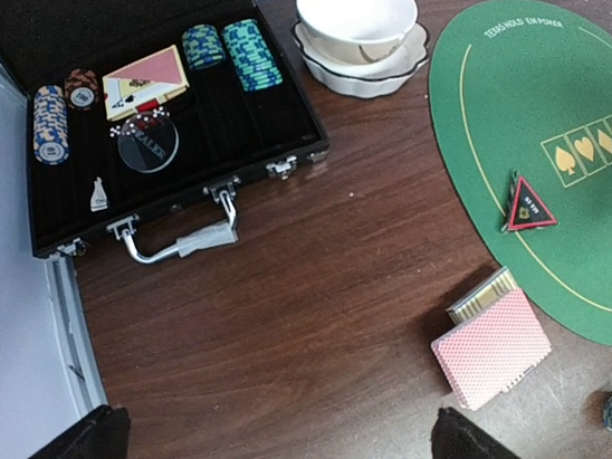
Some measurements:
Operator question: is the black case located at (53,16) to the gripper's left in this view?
yes
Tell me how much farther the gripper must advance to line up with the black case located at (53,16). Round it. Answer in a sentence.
Along the tool axis, the black case located at (53,16) sits beyond the tool tip by 31cm.
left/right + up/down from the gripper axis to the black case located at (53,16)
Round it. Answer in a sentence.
It's 24cm to the left and 18cm up in the gripper's frame.
